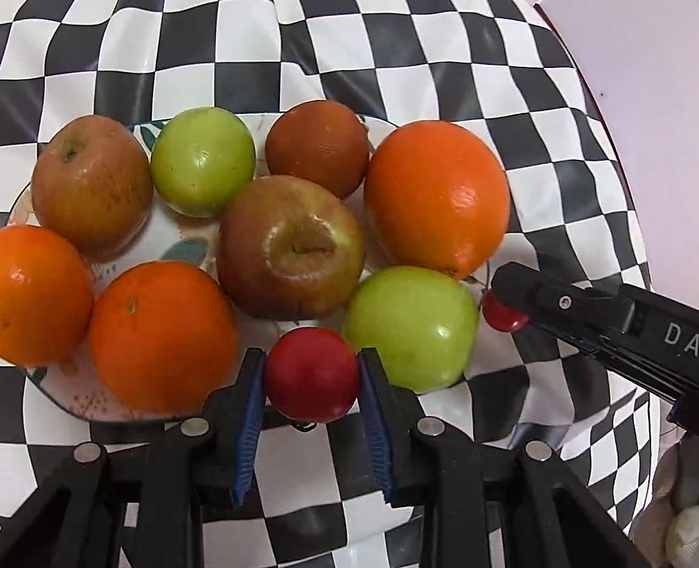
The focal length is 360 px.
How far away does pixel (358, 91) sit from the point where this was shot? From where the picture was taken, pixel (358, 91) is about 21.4 cm away.
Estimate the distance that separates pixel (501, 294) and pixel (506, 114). The segment joining pixel (501, 294) and pixel (506, 114) has a length of 15.6 cm.
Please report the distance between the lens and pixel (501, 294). From the viewpoint of this photo, pixel (501, 294) is 15.2 cm away.
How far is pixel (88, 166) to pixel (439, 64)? A string stretched from pixel (88, 166) to pixel (439, 64) would measure 22.7 cm.
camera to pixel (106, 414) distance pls The depth of pixel (106, 414) is 12.8 cm.
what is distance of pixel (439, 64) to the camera Pixel (439, 64) has a depth from the camera of 21.7 cm.
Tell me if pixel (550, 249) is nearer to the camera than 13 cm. no
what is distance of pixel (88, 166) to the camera In this image, the depth of pixel (88, 166) is roughly 11.5 cm.
